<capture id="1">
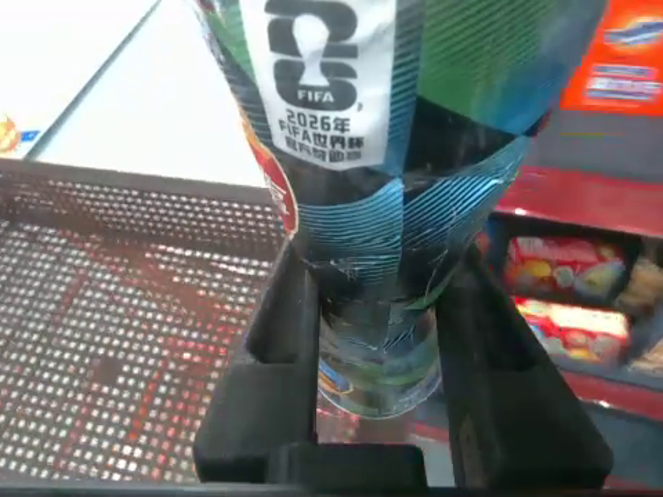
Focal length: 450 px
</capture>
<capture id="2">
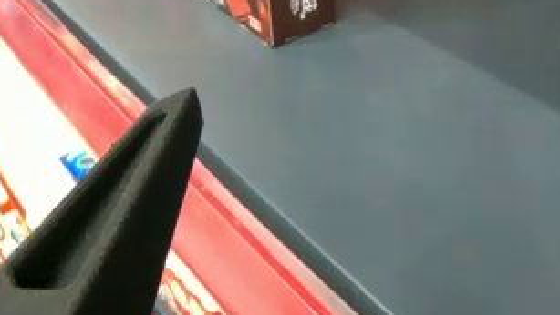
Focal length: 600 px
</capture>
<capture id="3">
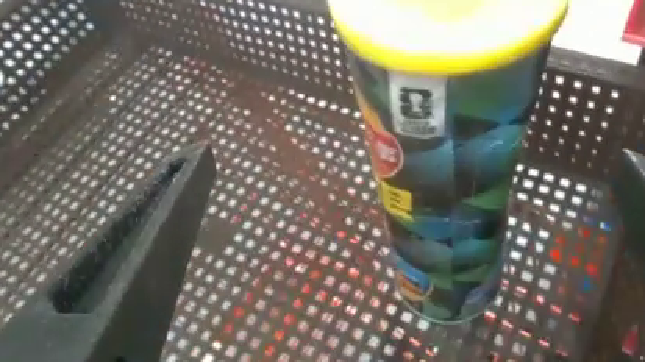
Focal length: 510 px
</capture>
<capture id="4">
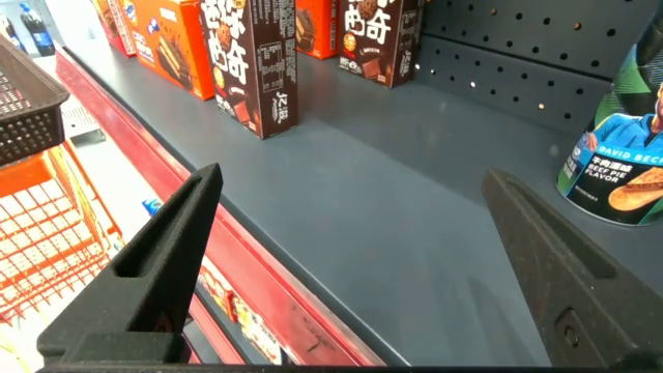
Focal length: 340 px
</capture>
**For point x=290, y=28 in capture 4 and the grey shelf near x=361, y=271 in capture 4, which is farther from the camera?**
point x=290, y=28 in capture 4

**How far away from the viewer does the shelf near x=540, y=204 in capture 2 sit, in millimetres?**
210 millimeters

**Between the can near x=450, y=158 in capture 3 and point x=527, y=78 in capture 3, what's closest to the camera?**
point x=527, y=78 in capture 3

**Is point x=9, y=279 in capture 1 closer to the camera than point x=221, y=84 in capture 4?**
nope

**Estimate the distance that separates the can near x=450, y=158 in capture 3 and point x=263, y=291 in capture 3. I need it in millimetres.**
209 millimeters

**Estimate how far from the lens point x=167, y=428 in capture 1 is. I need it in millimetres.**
391 millimeters

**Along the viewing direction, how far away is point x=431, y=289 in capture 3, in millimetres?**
256 millimeters

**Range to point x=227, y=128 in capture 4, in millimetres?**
312 millimeters

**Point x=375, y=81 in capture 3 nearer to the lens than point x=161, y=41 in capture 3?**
yep

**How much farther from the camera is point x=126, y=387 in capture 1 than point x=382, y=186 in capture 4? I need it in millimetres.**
159 millimeters

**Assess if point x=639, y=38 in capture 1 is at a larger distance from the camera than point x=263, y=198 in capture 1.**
nope

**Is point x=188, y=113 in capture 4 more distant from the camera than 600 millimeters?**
nope

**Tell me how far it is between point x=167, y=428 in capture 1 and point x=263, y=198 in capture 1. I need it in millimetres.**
222 millimeters

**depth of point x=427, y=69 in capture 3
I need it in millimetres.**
130 millimeters

